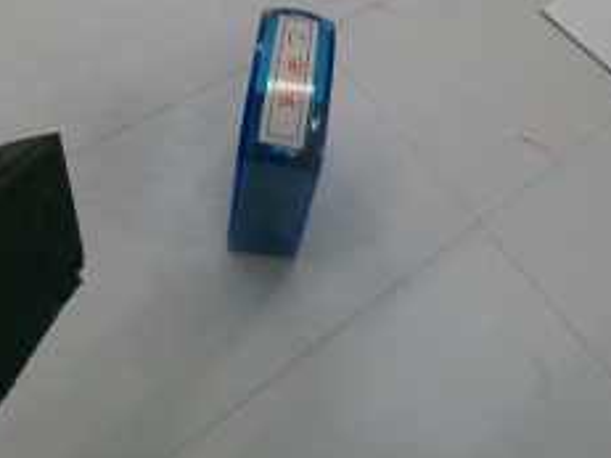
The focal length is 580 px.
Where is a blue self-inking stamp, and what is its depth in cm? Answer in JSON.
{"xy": [292, 62], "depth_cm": 13.3}
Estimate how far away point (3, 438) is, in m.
0.141
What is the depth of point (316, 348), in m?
0.163
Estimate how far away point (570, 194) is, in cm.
20.0
